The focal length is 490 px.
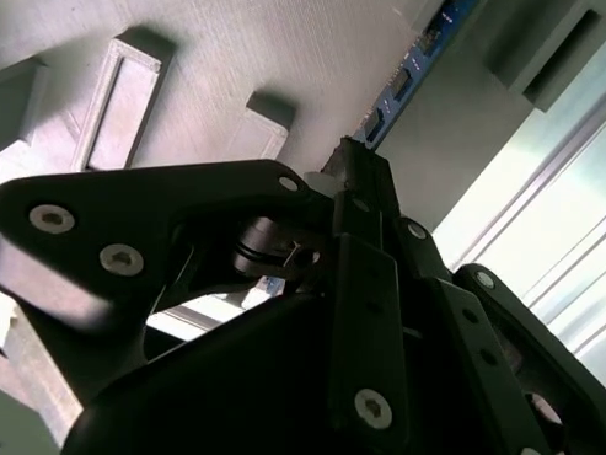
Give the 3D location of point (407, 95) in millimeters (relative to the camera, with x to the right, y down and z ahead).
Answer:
(33, -42, 151)

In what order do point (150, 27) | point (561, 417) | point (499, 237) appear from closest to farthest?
point (561, 417), point (150, 27), point (499, 237)

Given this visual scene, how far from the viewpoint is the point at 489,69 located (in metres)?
0.16

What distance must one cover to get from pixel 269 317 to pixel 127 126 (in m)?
0.12

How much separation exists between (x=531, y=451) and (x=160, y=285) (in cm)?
6.0

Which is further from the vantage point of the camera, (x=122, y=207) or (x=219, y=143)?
(x=219, y=143)

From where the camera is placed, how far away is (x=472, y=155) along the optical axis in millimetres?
180

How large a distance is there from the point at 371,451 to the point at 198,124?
0.14 metres

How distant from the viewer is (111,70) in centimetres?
16.0

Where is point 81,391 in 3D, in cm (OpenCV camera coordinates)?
(-3.0, 2.2, 6.8)

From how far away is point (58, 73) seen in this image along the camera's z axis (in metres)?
0.17

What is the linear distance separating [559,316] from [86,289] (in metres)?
0.22

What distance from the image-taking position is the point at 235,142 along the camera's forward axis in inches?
6.83

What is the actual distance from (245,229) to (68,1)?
0.11 m

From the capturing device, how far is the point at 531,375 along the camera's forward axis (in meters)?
0.11

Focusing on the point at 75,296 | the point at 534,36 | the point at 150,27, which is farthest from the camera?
the point at 150,27

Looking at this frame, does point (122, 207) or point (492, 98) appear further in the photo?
point (492, 98)

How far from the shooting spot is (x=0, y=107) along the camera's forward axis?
16.3 cm

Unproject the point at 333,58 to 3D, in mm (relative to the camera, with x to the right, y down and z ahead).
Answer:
(10, -58, 164)

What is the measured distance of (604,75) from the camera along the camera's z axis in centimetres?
16.5

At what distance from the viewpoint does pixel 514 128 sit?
17.2 cm

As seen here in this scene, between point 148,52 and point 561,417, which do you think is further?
point 148,52
